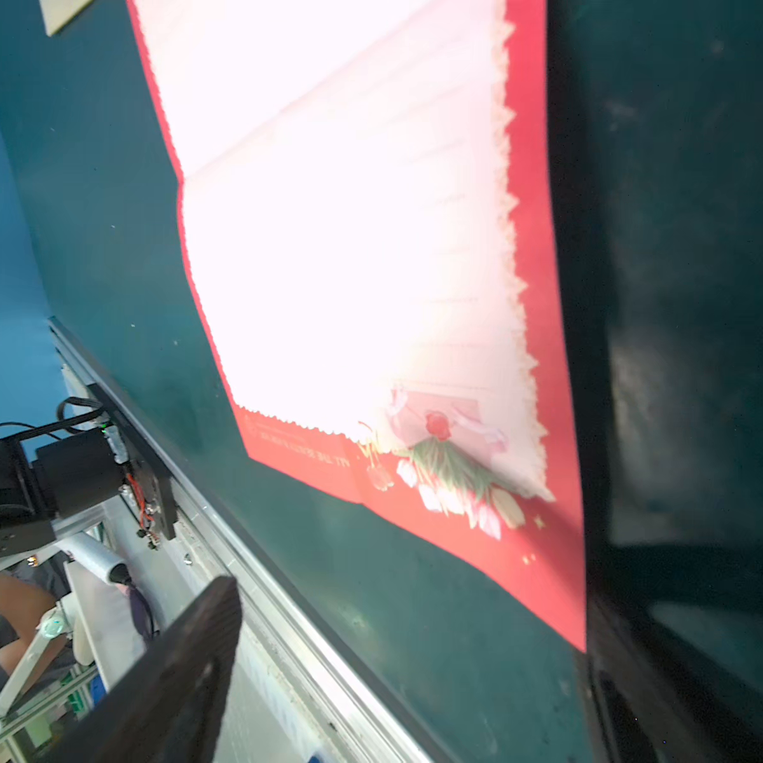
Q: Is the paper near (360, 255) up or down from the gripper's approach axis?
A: up
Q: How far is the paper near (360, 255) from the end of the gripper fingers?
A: 8 centimeters
